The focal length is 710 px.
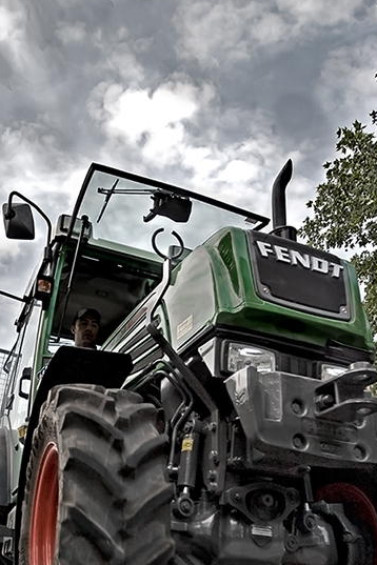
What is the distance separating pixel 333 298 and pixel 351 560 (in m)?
1.24

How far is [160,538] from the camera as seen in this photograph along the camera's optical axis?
2.59 m

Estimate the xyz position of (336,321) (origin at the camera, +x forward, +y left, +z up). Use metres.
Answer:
(3.44, -0.72, -0.19)

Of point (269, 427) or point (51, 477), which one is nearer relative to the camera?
point (269, 427)

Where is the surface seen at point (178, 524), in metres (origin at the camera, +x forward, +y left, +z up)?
(2.94, 0.04, -1.01)

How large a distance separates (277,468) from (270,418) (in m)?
0.33

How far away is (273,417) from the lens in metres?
2.81

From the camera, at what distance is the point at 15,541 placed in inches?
155

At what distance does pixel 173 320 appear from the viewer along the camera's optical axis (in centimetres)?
367

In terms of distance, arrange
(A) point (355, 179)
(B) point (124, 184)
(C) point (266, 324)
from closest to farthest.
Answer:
(C) point (266, 324) → (B) point (124, 184) → (A) point (355, 179)

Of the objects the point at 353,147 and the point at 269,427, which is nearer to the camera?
the point at 269,427

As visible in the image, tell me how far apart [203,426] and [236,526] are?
45 cm

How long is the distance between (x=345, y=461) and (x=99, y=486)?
3.31 ft

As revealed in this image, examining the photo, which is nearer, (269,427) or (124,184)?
(269,427)

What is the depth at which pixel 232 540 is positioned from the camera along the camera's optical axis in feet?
9.65

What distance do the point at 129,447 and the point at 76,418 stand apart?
10.2 inches

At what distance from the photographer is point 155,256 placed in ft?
16.4

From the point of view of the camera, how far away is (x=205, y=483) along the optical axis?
10.0ft

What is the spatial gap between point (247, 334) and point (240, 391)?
0.43 metres

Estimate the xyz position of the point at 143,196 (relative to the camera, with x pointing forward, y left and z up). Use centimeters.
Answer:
(463, 29, 56)

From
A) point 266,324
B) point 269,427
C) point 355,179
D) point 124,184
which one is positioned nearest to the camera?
point 269,427

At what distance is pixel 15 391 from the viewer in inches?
219

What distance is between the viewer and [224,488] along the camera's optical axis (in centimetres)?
302
